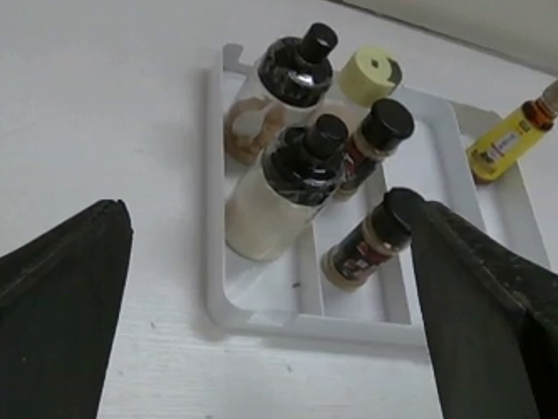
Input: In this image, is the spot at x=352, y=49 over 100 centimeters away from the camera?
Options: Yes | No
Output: No
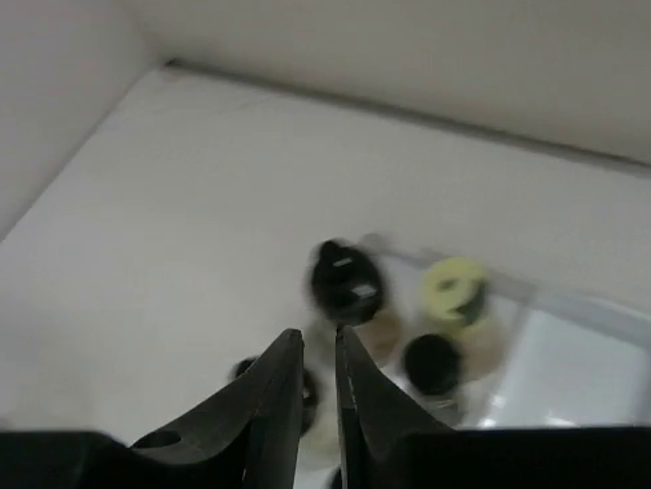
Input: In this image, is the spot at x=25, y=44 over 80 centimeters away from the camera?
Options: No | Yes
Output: No
